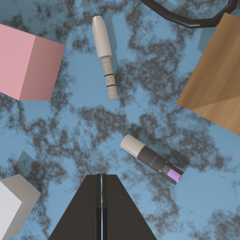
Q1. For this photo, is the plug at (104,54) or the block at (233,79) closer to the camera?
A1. block

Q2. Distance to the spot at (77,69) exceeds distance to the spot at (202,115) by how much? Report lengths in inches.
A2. 2.4

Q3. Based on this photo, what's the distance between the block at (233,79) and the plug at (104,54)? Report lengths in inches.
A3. 3.4

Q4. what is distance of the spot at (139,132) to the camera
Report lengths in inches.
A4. 7.9

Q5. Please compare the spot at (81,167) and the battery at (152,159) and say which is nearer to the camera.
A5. battery at (152,159)

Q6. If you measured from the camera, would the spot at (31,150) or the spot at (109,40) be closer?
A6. spot at (109,40)

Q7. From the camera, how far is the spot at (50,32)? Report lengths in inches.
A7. 8.8

